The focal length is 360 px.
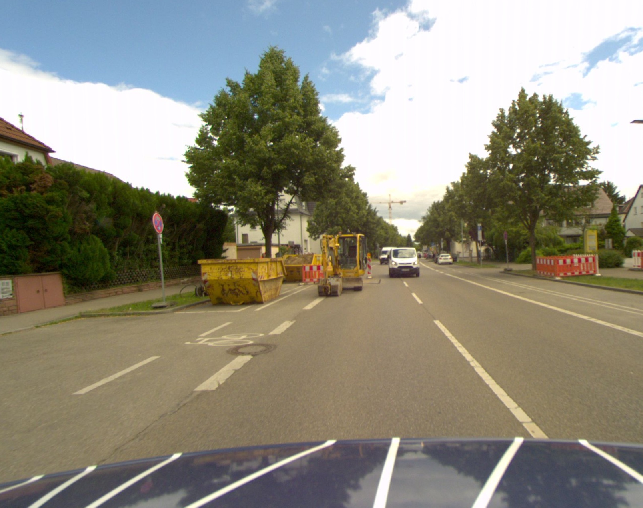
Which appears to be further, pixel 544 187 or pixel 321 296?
pixel 544 187

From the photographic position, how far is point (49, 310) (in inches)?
526

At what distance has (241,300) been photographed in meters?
12.5

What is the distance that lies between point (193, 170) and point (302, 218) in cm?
3202

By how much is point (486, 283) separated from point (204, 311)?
511 inches

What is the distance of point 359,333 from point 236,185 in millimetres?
13995

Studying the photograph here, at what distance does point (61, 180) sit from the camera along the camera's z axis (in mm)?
13283

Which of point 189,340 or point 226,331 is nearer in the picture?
point 189,340

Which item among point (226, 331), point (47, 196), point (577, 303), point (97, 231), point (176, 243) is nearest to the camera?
point (226, 331)

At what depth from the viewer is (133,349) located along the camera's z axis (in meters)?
7.87

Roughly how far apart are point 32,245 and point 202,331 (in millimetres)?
7001

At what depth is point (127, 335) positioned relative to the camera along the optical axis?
9322mm

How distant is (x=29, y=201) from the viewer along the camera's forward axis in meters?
12.2

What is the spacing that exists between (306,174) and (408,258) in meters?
8.67

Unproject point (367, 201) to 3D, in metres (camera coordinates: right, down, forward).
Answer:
(7.99, -8.55, 58.95)

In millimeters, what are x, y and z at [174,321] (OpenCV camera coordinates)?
(-3740, 1818, 10845)

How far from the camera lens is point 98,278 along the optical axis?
48.4 ft

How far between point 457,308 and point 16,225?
12777mm

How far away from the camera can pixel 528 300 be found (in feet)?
35.5

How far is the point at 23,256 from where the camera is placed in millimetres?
12439

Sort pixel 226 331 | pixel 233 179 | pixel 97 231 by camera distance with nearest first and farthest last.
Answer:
pixel 226 331 → pixel 97 231 → pixel 233 179

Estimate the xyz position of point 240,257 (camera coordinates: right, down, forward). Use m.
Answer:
(-7.28, 0.34, 38.06)

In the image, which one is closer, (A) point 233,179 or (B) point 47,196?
(B) point 47,196
